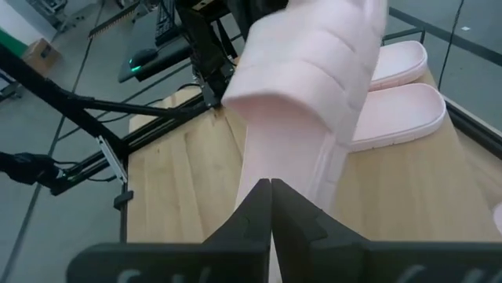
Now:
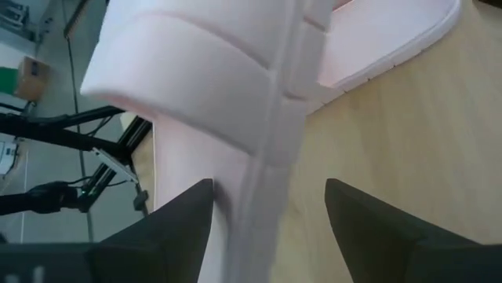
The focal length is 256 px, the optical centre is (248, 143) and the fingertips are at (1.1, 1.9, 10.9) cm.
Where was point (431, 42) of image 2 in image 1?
[422, 135]
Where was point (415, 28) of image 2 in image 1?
[413, 122]
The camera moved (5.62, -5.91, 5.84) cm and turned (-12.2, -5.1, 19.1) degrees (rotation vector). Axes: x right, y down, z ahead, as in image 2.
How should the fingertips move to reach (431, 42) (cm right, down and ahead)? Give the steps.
Same point in image 1: (422, 135)
Lens distortion: small
With the camera's turn undone = (422, 135) rotated by (12.2, 5.1, -19.1) degrees = (445, 9)
Shift in y = 9 − 42 = -33 px
Pixels from centre = 9 − 143 = -134 px
Depth = (focal length × move down − pixels from centre × move ahead) ÷ shift = (256 × (-5.91) − (-134) × 5.84) ÷ (-33) = (-1512.96 − (-782.56)) ÷ (-33) = -730.4 ÷ (-33) = 22.1 cm
Right of the camera ≈ 16.1 cm
Down from the camera ≈ -8.8 cm
From the fingertips = (right, down, depth) − fingertips = (16.1, -8.8, 22.1) − (1.1, 1.9, 10.9) = (15.0, -10.7, 11.2) cm
Would the fingertips close on that exact spot? no
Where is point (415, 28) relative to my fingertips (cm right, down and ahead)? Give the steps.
Same point in image 1: (413, 122)
Lens distortion: small
With the camera's turn undone = (413, 122) rotated by (12.2, 5.1, -19.1) degrees = (432, -3)
Shift in y = -3 − 28 = -31 px
Pixels from centre = -3 − 143 = -146 px
Depth = (focal length × move down − pixels from centre × move ahead) ÷ shift = (256 × (-5.91) − (-146) × 5.84) ÷ (-31) = (-1512.96 − (-852.64)) ÷ (-31) = -660.32 ÷ (-31) = 21.3 cm
Right of the camera ≈ 14.1 cm
Down from the camera ≈ -9.6 cm
From the fingertips = (right, down, depth) − fingertips = (14.1, -9.6, 21.3) − (1.1, 1.9, 10.9) = (13.0, -11.5, 10.4) cm
Would the fingertips close on that exact spot? no
